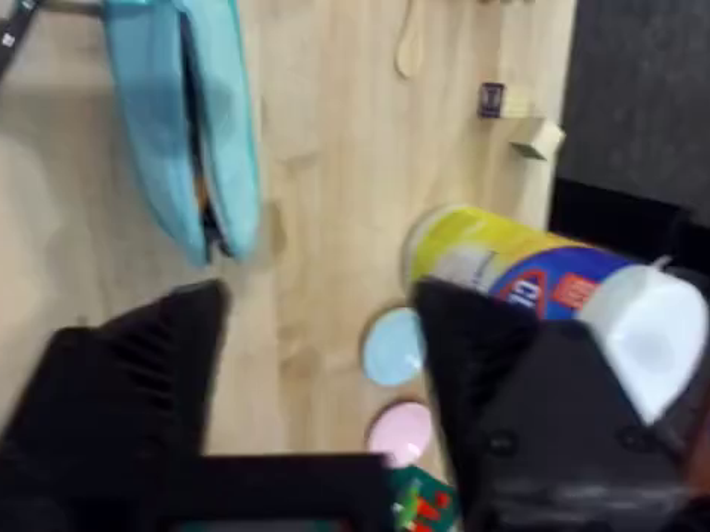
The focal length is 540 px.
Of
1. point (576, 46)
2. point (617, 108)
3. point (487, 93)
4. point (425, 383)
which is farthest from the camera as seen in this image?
point (617, 108)

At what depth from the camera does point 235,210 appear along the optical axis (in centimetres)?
32.4

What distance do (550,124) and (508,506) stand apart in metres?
0.47

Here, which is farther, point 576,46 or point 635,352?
point 576,46

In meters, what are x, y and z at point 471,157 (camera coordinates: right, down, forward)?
(0.109, -0.103, 0.518)

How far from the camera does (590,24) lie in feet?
5.67

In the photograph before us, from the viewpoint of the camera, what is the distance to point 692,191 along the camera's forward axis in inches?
87.82

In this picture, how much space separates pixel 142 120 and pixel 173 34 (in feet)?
0.20

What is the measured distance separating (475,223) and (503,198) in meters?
0.10

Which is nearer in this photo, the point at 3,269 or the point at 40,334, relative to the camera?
the point at 3,269

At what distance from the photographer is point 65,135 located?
0.34m

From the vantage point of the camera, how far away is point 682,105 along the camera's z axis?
2.04 m

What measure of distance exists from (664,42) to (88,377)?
2.23m

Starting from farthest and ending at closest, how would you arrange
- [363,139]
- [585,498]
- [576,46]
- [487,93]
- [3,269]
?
[576,46], [487,93], [363,139], [3,269], [585,498]

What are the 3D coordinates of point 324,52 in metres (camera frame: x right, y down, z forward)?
(-0.024, -0.164, 0.413)

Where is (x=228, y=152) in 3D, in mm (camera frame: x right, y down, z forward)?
(-74, -66, 310)

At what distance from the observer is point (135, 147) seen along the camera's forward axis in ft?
1.07

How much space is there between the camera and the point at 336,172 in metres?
0.45

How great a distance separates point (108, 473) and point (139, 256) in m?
0.32

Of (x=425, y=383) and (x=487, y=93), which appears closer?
(x=487, y=93)

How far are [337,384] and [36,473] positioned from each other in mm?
436

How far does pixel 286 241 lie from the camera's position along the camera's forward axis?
1.473 feet

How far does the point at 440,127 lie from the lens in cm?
48.9
